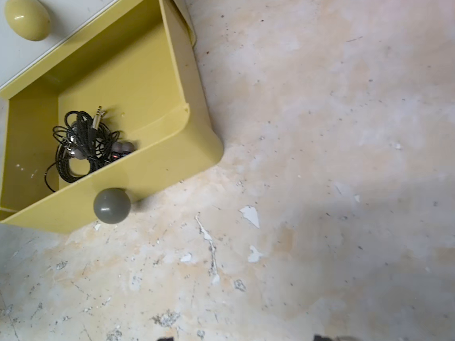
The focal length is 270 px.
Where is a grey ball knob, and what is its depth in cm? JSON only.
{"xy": [113, 202], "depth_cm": 21.5}
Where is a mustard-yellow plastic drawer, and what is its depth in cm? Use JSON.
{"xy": [131, 72], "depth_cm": 30.4}
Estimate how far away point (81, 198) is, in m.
0.226
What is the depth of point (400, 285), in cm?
16.1
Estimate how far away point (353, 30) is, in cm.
22.2
